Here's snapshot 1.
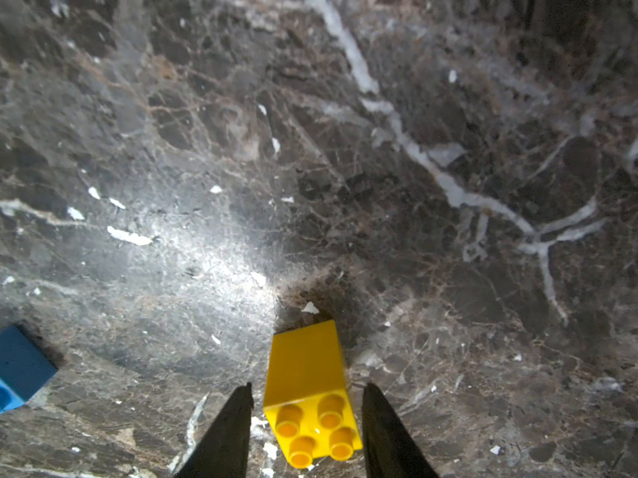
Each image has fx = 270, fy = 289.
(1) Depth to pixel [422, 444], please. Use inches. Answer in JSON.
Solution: {"value_in": 6.5}
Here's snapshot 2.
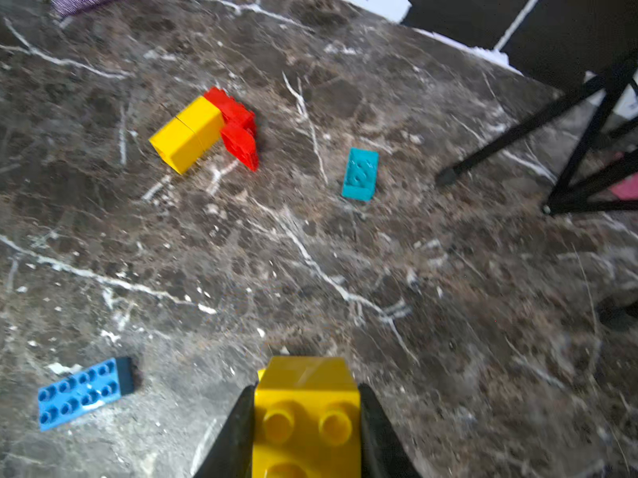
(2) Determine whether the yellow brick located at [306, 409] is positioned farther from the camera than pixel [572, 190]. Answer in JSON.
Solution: {"value": false}
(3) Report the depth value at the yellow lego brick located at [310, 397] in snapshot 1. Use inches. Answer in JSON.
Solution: {"value_in": 3.8}
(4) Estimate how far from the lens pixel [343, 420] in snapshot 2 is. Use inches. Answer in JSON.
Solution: {"value_in": 3.1}
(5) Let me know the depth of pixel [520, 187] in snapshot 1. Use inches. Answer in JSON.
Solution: {"value_in": 4.5}
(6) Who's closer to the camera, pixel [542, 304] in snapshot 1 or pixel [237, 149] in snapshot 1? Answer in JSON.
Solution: {"value": "pixel [237, 149] in snapshot 1"}
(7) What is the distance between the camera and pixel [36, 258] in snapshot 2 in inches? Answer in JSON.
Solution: {"value_in": 10.3}
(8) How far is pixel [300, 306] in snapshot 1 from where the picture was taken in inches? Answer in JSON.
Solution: {"value_in": 5.0}
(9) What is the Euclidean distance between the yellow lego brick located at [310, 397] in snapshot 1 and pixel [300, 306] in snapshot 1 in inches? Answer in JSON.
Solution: {"value_in": 1.6}
